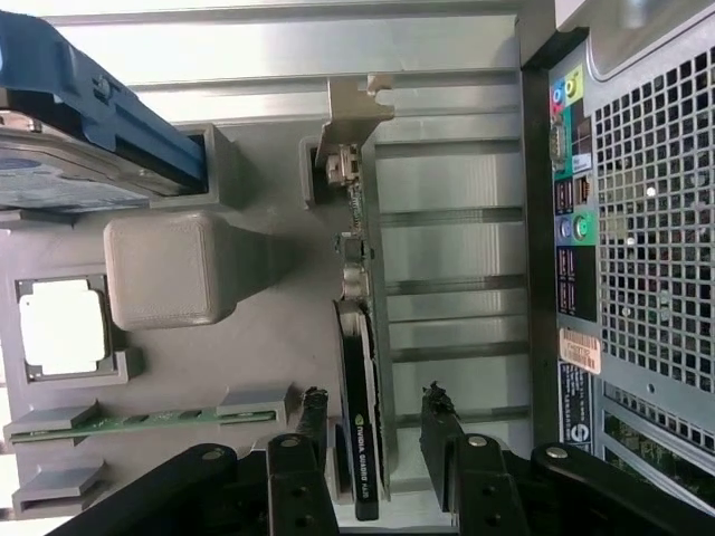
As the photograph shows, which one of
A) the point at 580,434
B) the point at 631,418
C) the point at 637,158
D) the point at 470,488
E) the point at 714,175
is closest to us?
the point at 470,488

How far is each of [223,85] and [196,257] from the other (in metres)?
0.178

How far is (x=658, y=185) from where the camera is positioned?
0.159 m

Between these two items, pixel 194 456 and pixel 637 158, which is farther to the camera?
pixel 637 158

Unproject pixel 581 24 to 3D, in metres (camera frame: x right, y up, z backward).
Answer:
(0.099, 0.110, -0.192)

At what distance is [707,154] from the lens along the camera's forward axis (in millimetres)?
137

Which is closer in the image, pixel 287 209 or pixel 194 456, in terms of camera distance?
pixel 194 456

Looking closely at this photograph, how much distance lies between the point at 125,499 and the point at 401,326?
0.191 meters

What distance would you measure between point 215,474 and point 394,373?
17.9cm

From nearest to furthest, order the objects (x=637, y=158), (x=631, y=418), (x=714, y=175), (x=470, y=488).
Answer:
1. (x=470, y=488)
2. (x=714, y=175)
3. (x=637, y=158)
4. (x=631, y=418)

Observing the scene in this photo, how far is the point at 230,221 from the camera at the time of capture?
0.244m

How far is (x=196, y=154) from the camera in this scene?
0.649ft

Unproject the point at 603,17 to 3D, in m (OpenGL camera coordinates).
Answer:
(0.105, 0.109, -0.185)

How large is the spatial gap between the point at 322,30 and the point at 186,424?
22.7 centimetres

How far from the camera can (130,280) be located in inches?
4.18

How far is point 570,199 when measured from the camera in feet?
0.721

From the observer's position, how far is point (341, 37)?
0.810ft

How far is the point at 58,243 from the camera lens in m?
0.239

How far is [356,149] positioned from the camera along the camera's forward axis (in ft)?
0.552

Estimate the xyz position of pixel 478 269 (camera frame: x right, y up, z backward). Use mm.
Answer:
(71, 2, -256)

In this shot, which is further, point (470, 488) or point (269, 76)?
point (269, 76)

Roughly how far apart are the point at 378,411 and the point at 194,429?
0.411 ft

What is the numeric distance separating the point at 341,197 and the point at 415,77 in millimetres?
81
